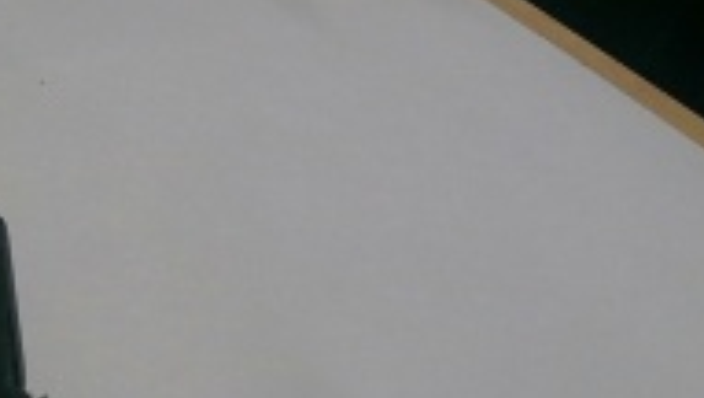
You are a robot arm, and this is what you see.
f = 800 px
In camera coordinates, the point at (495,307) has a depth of 273 mm.
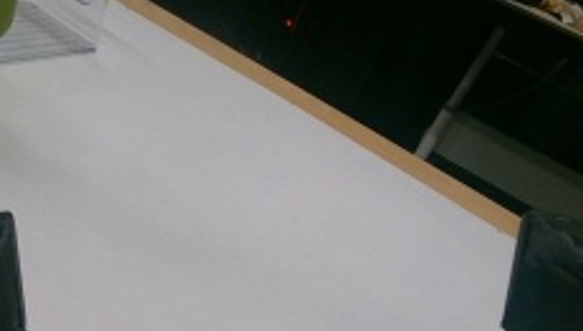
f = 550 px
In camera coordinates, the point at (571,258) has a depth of 82 mm.
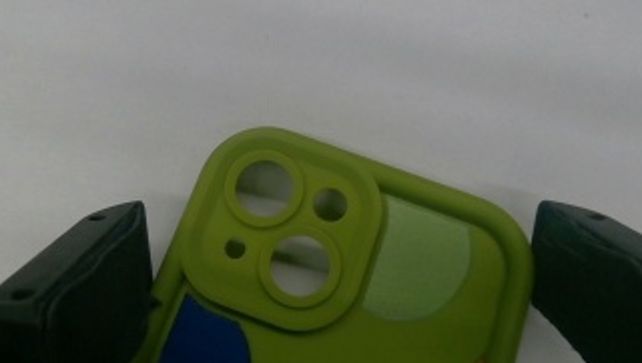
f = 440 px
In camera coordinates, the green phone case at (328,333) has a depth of 94 mm.
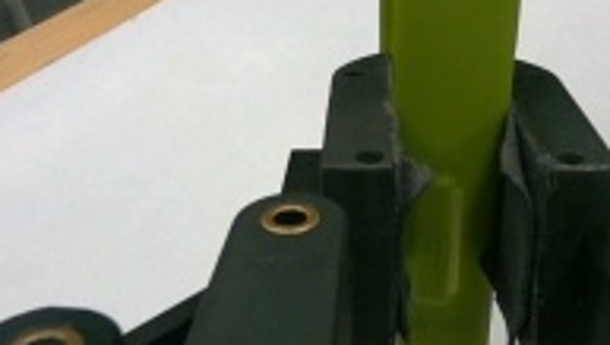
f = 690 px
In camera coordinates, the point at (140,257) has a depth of 300 mm.
